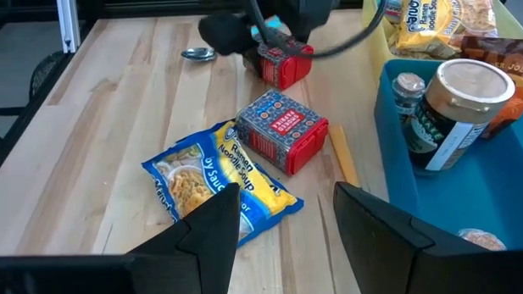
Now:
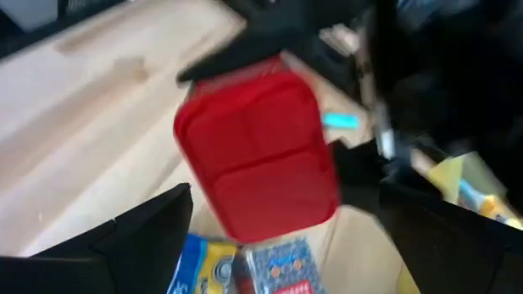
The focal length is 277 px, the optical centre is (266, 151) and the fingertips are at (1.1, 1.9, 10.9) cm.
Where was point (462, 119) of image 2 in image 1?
out of view
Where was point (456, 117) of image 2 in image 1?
out of view
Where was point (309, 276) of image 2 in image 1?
[291, 106]
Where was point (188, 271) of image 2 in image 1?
[210, 150]
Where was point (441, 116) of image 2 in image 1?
out of view
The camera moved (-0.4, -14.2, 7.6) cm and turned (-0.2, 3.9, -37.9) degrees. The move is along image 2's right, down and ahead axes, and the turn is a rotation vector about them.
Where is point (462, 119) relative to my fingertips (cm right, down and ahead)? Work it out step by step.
Same point in image 1: out of view, so can't triangulate
Estimated depth ~ 11.0 cm
Right of the camera = (x - centre x) * depth / focal length = (462 - 266) * 11.0 / 277 = 7.8 cm
Down from the camera = (y - centre y) * depth / focal length = (119 - 151) * 11.0 / 277 = -1.3 cm
From the fingertips = (right, down, depth) - fingertips = (7.8, -1.3, 11.0) - (1.1, 1.9, 10.9) = (6.7, -3.2, 0.1) cm
Between the fingers? no
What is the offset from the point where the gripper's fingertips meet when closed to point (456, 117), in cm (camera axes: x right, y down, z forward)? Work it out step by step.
Same point in image 1: out of view, so can't triangulate
Estimated depth ~ 11.0 cm
Right of the camera = (x - centre x) * depth / focal length = (456 - 266) * 11.0 / 277 = 7.5 cm
Down from the camera = (y - centre y) * depth / focal length = (117 - 151) * 11.0 / 277 = -1.4 cm
From the fingertips = (right, down, depth) - fingertips = (7.5, -1.4, 11.0) - (1.1, 1.9, 10.9) = (6.4, -3.3, 0.1) cm
Between the fingers? no
